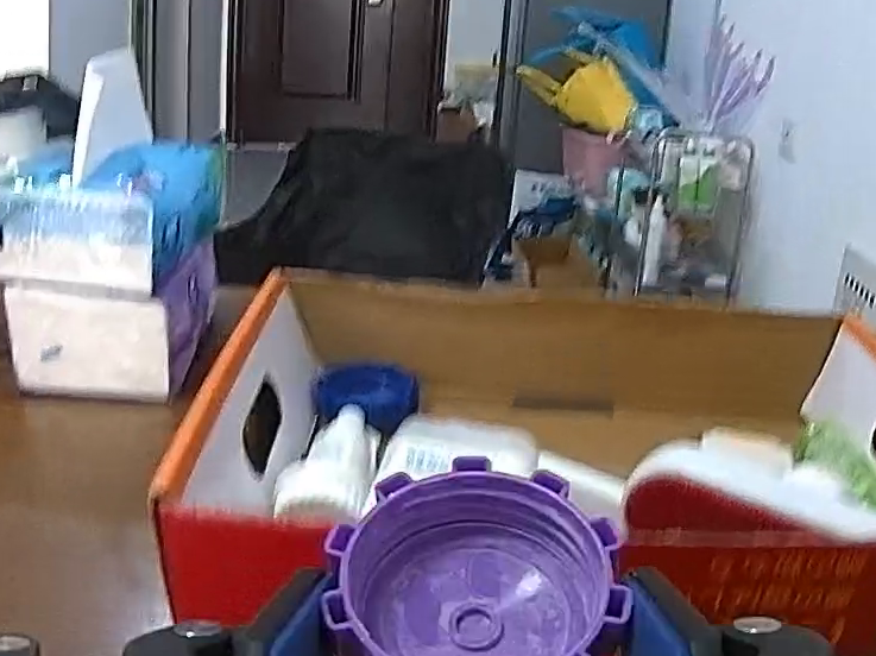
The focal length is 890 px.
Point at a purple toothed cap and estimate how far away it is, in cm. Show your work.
Position in the image: (476, 599)
Edges: (336, 636), (614, 564)
Size in pixels = sqrt((614 - 336)^2 + (636 - 564)^2) = 287 px
Actual size: about 4.8 cm
Distance = focal length * actual size / size in pixels = 890 * 4.8 / 287 = 14.9 cm
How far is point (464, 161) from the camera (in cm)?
173.8
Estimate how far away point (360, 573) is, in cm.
15.1
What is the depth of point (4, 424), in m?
0.436
